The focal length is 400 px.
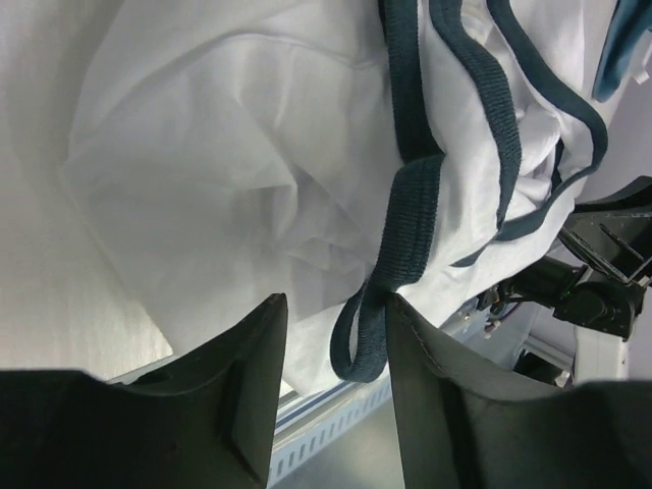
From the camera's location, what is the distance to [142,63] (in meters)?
0.101

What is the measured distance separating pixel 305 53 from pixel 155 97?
5.3 centimetres

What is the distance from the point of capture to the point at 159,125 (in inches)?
4.23

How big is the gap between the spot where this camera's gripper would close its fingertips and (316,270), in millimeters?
36

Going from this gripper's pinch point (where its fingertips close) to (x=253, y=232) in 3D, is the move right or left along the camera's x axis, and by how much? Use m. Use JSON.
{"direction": "left", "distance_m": 0.031}

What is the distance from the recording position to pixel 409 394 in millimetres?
83

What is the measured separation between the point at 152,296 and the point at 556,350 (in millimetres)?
868

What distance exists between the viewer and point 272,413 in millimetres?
107

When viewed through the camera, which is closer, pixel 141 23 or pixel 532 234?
pixel 141 23

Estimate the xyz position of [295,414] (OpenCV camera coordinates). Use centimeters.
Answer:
(-2.5, 12.1, 28.5)

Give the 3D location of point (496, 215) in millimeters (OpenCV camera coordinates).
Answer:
(63, -11, 151)

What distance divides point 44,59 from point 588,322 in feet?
1.708

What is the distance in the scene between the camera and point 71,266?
0.446ft

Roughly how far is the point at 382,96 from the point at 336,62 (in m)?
0.025

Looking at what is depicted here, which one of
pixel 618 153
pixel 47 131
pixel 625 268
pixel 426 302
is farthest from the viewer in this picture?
pixel 618 153

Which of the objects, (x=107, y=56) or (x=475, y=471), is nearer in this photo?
(x=475, y=471)

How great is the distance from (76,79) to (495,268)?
26.1cm

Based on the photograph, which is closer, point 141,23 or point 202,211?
point 141,23

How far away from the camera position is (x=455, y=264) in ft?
0.734

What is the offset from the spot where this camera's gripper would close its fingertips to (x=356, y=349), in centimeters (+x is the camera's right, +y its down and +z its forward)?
(0.9, 2.4, 1.5)

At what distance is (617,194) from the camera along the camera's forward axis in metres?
0.396

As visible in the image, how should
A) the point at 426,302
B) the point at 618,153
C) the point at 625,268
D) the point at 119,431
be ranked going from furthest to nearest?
the point at 618,153 → the point at 625,268 → the point at 426,302 → the point at 119,431

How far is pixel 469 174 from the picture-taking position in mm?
132

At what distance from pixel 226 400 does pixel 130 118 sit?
0.080 m

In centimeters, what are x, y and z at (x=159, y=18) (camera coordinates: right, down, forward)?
(-4.5, -5.9, 10.3)

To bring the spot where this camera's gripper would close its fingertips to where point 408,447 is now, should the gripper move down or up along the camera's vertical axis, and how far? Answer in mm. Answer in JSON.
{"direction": "down", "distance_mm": 25}

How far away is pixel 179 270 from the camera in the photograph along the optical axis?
5.57 inches
